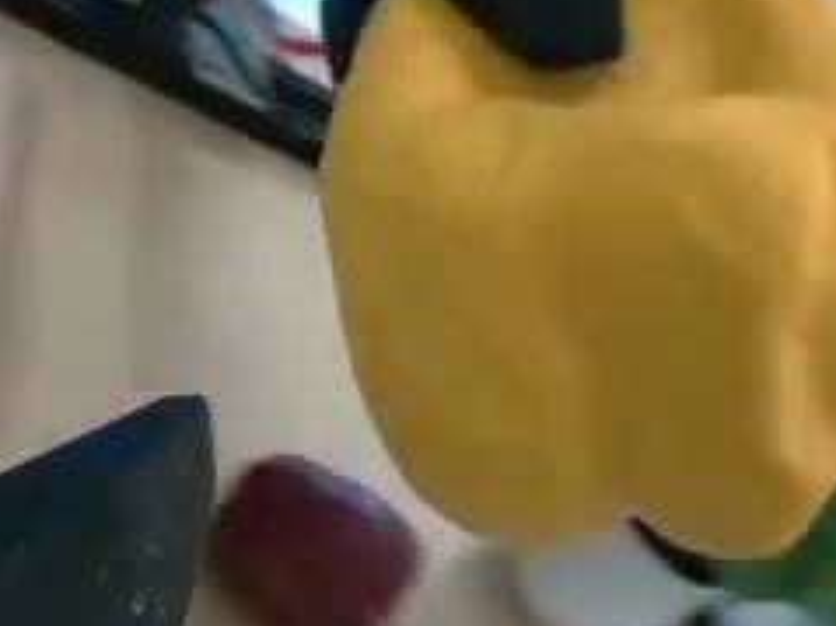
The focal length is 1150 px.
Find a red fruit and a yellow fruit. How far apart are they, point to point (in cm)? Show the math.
Red fruit: pixel (313, 547), depth ≈ 43.0 cm
Yellow fruit: pixel (620, 229), depth ≈ 12.6 cm
Offset in the image plane ≈ 14.9 cm
Depth offset = 43.0 - 12.6 = 30.4 cm
Total distance = √(offset in the image plane² + depth offset²) = √(14.9² + 30.4²) = 33.9 cm
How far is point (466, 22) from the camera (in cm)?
14.3
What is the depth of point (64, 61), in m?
0.614
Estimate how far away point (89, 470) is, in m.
0.089
